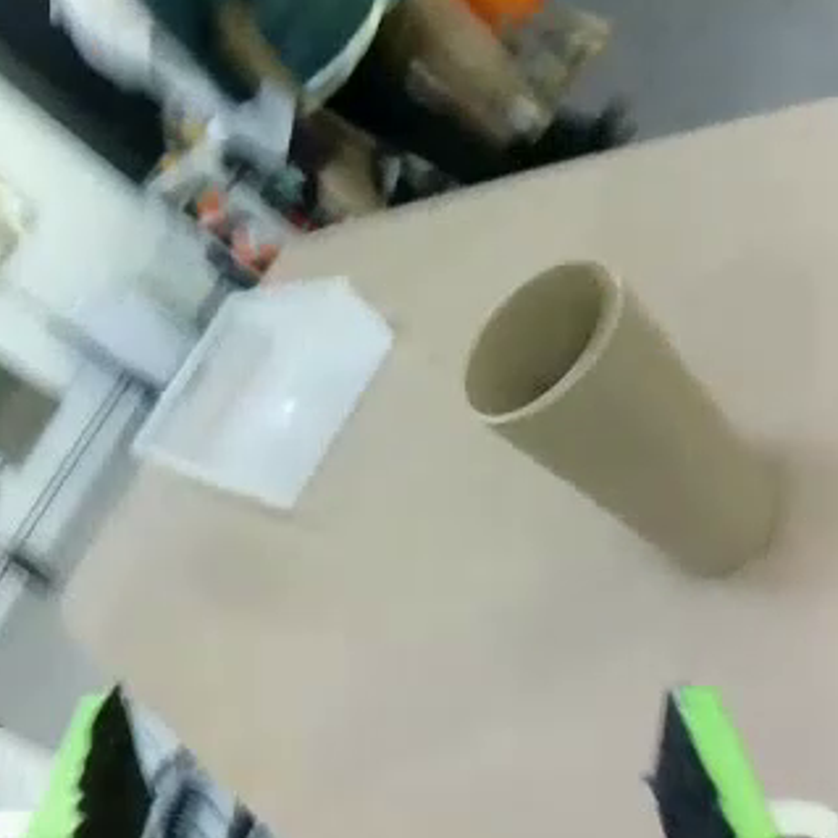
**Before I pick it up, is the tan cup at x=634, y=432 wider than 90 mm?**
Nope.

